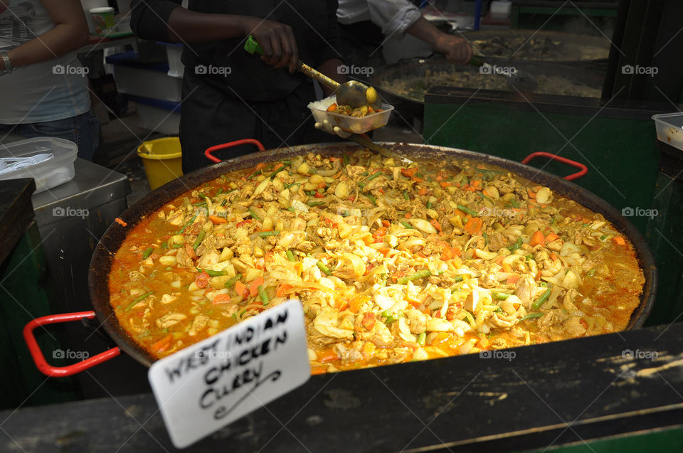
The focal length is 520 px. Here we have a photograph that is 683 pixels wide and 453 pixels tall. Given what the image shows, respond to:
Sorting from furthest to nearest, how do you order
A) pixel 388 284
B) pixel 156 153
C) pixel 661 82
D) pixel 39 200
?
pixel 156 153, pixel 661 82, pixel 39 200, pixel 388 284

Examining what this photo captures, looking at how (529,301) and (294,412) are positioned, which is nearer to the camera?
(294,412)

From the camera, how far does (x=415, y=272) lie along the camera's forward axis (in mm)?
1827

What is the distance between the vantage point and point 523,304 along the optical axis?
1.72 meters

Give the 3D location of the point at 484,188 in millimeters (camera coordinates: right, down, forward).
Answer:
(678, -183, 2461)

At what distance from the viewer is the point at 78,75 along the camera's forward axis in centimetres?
328

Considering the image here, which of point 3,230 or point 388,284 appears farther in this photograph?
point 388,284

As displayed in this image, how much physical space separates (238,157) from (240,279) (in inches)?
41.6

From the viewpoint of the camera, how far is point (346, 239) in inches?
80.1

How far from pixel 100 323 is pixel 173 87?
16.9 ft

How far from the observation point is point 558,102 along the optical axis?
300 cm

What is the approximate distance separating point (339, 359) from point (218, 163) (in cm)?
149

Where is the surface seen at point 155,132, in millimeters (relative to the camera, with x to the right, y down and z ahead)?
(-2416, -1219, 6723)

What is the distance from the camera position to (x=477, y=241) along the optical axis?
2.03m

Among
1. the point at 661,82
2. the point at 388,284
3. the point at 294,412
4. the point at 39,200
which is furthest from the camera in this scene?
the point at 661,82

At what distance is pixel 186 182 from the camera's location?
254cm

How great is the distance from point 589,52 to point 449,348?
5645 mm

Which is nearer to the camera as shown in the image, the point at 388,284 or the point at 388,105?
the point at 388,284

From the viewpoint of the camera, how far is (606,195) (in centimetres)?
305

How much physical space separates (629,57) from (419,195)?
1.78 metres

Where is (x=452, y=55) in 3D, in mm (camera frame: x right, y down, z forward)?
(904, -1392, 4203)

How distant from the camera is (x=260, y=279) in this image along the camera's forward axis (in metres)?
1.80

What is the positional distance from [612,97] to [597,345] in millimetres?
2839
